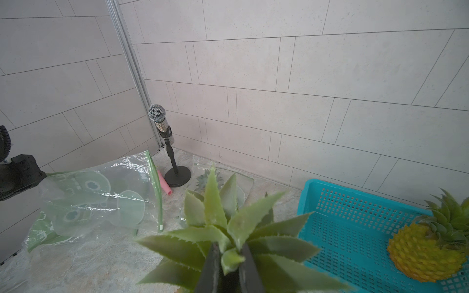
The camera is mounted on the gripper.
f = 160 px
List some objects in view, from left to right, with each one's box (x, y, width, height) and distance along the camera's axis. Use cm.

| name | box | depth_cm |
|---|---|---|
| silver microphone | [148, 104, 26, 41] | 52.0 |
| black microphone stand | [158, 126, 33, 61] | 71.7 |
| turquoise plastic basket | [297, 179, 172, 114] | 49.9 |

